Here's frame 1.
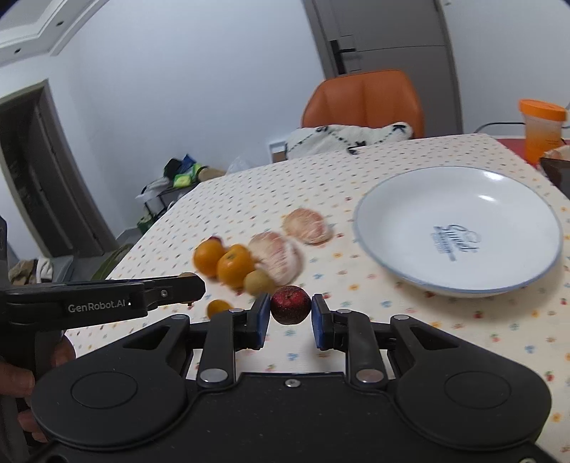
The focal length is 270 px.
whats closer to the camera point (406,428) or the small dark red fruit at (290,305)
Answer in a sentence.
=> For point (406,428) versus the small dark red fruit at (290,305), closer to the camera is point (406,428).
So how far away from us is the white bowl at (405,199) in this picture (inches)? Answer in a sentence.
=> The photo places the white bowl at (405,199) at a depth of 11.1 inches.
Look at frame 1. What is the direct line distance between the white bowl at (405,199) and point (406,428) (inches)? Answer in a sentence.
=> The distance from the white bowl at (405,199) to point (406,428) is 10.9 inches.
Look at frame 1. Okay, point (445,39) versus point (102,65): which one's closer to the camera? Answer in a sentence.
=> Of the two, point (445,39) and point (102,65), the one nearest the camera is point (445,39).
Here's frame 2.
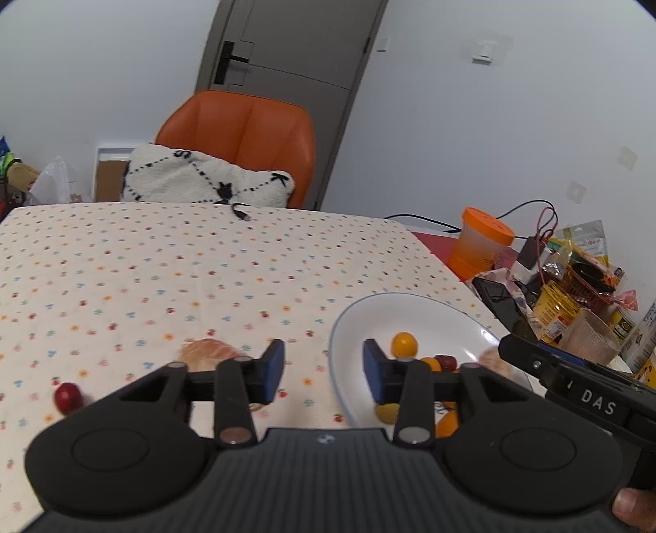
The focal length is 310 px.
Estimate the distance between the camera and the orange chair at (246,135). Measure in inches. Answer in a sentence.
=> The orange chair at (246,135) sits 32.3 inches from the camera.
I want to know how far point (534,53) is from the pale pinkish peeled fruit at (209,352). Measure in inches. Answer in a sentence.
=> Point (534,53) and the pale pinkish peeled fruit at (209,352) are 46.9 inches apart.
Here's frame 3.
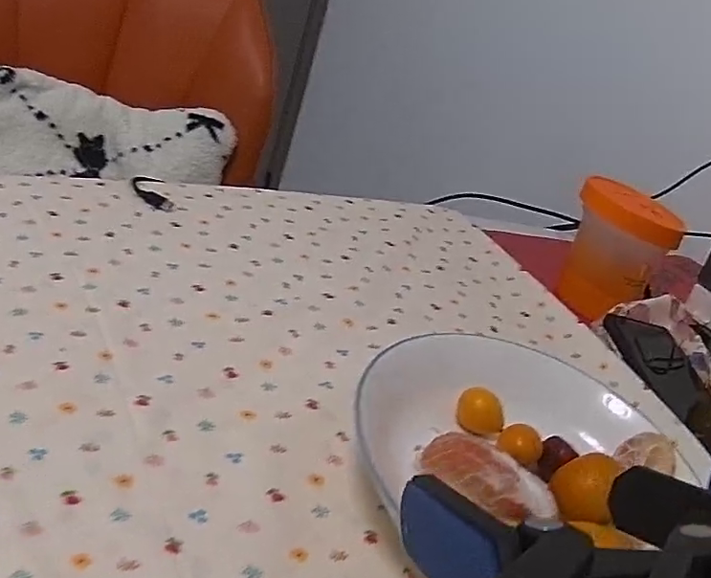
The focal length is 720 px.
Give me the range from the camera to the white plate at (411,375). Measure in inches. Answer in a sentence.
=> The camera is separated from the white plate at (411,375) by 14.6 inches.
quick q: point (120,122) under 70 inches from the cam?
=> Yes.
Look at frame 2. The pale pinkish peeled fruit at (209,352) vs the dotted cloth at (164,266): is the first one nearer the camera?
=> Yes.
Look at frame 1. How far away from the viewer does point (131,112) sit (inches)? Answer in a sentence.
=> Along the camera's viewing axis, point (131,112) is 69.5 inches out.
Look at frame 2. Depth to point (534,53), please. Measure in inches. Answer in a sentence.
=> Seen from the camera, point (534,53) lies at a depth of 24.8 inches.
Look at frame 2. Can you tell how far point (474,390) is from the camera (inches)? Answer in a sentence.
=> The range from the camera to point (474,390) is 3.1 inches.
